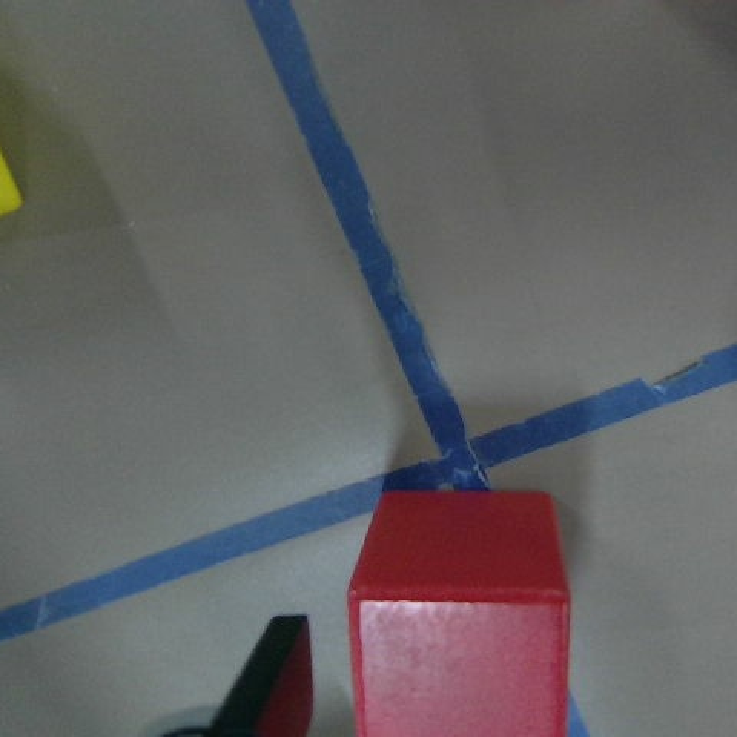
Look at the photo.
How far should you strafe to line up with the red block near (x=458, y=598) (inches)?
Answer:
left: 0.6 in
